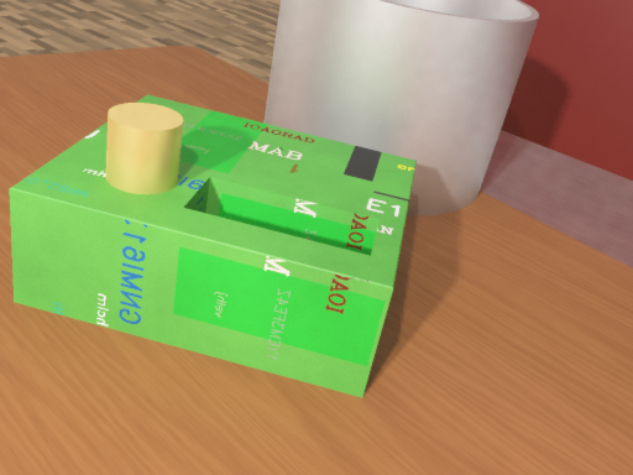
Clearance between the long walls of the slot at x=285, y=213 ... 1.3 inches
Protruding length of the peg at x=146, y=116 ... 1.1 inches
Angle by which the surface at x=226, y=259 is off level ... 90°
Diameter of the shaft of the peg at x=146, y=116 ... 1.1 inches
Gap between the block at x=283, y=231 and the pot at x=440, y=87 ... 1.4 inches
